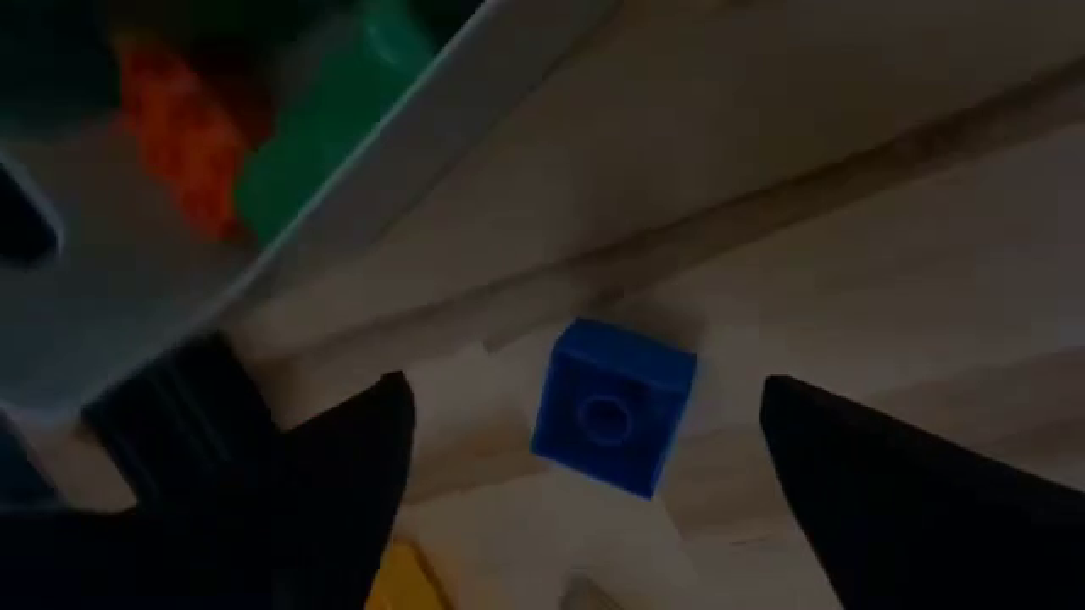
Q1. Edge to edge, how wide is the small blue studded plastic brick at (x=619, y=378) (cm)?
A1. 3.2 centimeters

